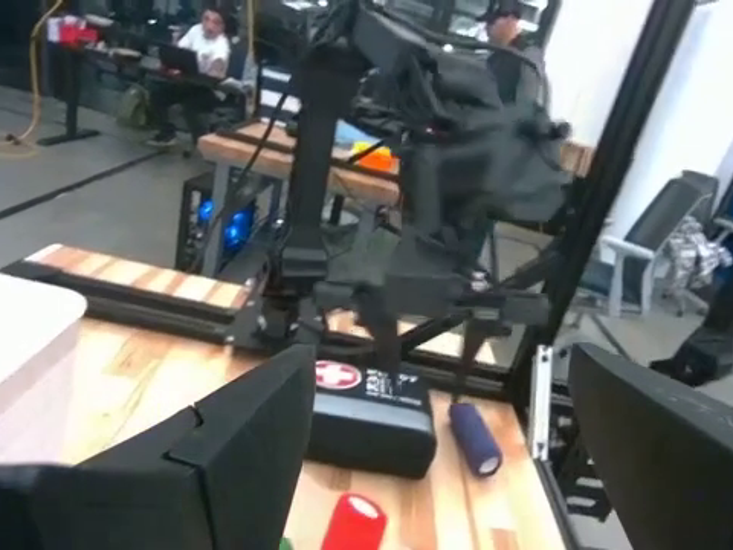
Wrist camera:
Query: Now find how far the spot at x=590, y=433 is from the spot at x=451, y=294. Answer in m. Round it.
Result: Approx. 0.25 m.
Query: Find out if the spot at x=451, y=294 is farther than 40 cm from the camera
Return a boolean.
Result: False
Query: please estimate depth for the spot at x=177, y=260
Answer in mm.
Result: Approx. 2849 mm.
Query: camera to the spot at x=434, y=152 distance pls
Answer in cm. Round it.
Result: Approx. 36 cm.
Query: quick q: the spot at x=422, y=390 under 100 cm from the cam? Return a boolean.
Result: True
